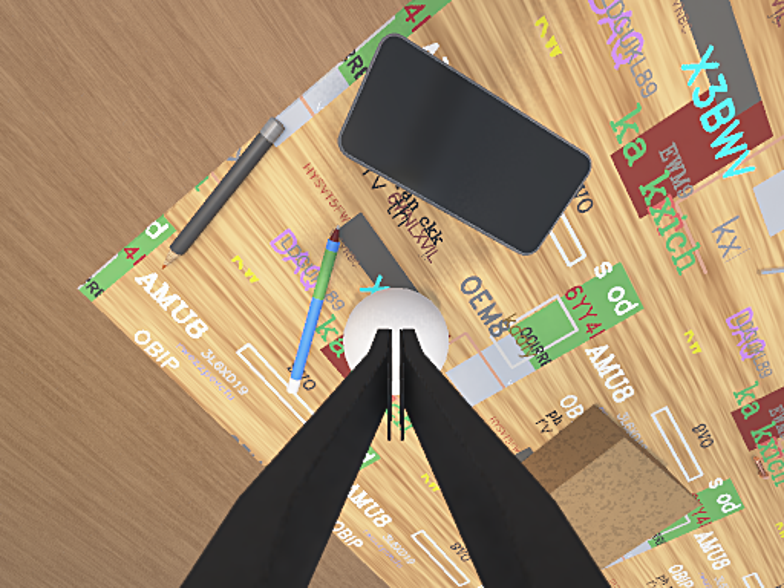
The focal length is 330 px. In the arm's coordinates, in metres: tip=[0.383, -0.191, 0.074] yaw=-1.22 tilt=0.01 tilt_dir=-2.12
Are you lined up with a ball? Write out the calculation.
Ball: at (395, 317)
Going straight down, the gripper lands at: (394, 300)
Error right in the image ≈ 0.001 m
Error up in the image ≈ -0.007 m
Image right, in the arm's axes = (cos(yaw), sin(yaw)) = (cos(-1.22), sin(-1.22)) = (0.344, -0.939)
Image up, in the arm's axes = (-sin(yaw), cos(yaw)) = (0.939, 0.344)
Move = error right × image right + error up × image up = 0.001 × (0.344, -0.939) + (-0.007) × (0.939, 0.344) = (-0.006, -0.003) m
New position = tip + move = (0.383, -0.191) + (-0.006, -0.003) = (0.377, -0.194) m
Distance to move = √((-0.006)² + (-0.003)²) = 0.007 m
Lined up (within 0.02 m)? 0.007 < 0.02, so yes
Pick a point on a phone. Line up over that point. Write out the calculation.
Phone: at (461, 147)
Going straight down, the gripper lands at: (394, 300)
Error right in the image ≈ 0.041 m
Error up in the image ≈ 0.084 m
Image right, in the arm's axes = (cos(yaw), sin(yaw)) = (cos(-1.22), sin(-1.22)) = (0.344, -0.939)
Image up, in the arm's axes = (-sin(yaw), cos(yaw)) = (0.939, 0.344)
Move = error right × image right + error up × image up = 0.041 × (0.344, -0.939) + 0.084 × (0.939, 0.344) = (0.093, -0.010) m
New position = tip + move = (0.383, -0.191) + (0.093, -0.010) = (0.476, -0.201) m
Distance to move = √(0.093² + (-0.010)²) = 0.094 m
Lined up before moving (within 0.02 m)? 0.094 ≥ 0.02, so no
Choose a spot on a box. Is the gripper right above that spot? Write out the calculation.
Box: at (608, 486)
Going straight down, the gripper lands at: (394, 300)
Error right in the image ≈ 0.156 m
Error up in the image ≈ -0.148 m
Image right, in the arm's axes = (cos(yaw), sin(yaw)) = (cos(-1.22), sin(-1.22)) = (0.344, -0.939)
Image up, in the arm's axes = (-sin(yaw), cos(yaw)) = (0.939, 0.344)
Move = error right × image right + error up × image up = 0.156 × (0.344, -0.939) + (-0.148) × (0.939, 0.344) = (-0.085, -0.197) m
New position = tip + move = (0.383, -0.191) + (-0.085, -0.197) = (0.298, -0.388) m
Distance to move = √((-0.085)² + (-0.197)²) = 0.215 m
Lined up (within 0.02 m)? 0.215 ≥ 0.02, so no
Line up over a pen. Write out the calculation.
Pen: at (314, 310)
Going straight down, the gripper lands at: (394, 300)
Error right in the image ≈ -0.056 m
Error up in the image ≈ -0.020 m
Image right, in the arm's axes = (cos(yaw), sin(yaw)) = (cos(-1.22), sin(-1.22)) = (0.344, -0.939)
Image up, in the arm's axes = (-sin(yaw), cos(yaw)) = (0.939, 0.344)
Move = error right × image right + error up × image up = -0.056 × (0.344, -0.939) + (-0.020) × (0.939, 0.344) = (-0.038, 0.046) m
New position = tip + move = (0.383, -0.191) + (-0.038, 0.046) = (0.345, -0.145) m
Distance to move = √((-0.038)² + 0.046²) = 0.060 m
Lined up before moving (within 0.02 m)? 0.060 ≥ 0.02, so no
